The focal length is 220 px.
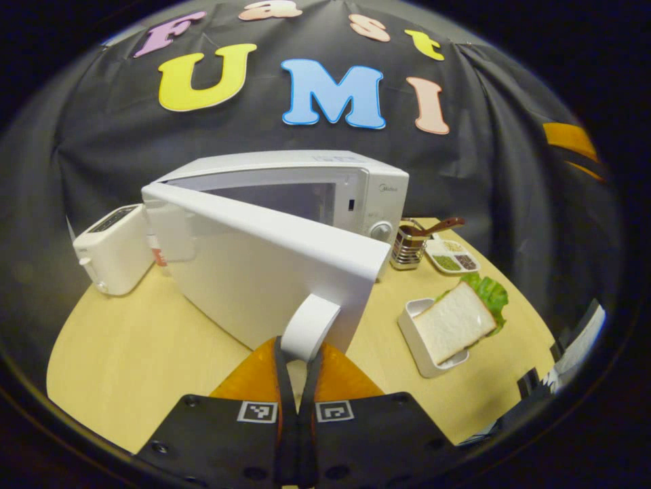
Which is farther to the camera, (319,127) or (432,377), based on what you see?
(319,127)

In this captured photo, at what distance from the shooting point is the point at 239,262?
0.529 feet

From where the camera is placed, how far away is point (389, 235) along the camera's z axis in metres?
0.393

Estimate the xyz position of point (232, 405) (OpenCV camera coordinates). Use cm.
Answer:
(-3.3, 7.1, 5.6)

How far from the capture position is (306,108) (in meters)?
0.571

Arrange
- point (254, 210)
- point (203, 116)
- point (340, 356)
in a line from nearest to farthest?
point (340, 356), point (254, 210), point (203, 116)

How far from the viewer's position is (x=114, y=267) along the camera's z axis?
0.999 feet

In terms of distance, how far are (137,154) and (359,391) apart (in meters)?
0.816

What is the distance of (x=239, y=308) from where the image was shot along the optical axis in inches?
8.28

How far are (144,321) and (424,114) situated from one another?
3.595 ft

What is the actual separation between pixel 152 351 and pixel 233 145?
656mm

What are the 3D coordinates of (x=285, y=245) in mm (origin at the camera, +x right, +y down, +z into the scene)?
(-23, 1, 126)

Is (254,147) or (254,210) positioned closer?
(254,210)

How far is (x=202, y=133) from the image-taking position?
502 mm

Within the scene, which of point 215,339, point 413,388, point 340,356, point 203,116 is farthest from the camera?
point 203,116

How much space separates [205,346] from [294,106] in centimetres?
76.3

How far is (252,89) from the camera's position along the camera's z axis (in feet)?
1.558

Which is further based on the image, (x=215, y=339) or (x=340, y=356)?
(x=215, y=339)

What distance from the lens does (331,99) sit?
56.4cm

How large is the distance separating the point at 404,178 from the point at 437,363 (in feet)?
1.134

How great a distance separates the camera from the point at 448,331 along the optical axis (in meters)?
0.282

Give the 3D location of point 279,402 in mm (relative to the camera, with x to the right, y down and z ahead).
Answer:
(-16, 76, 67)

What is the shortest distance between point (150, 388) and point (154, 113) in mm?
813
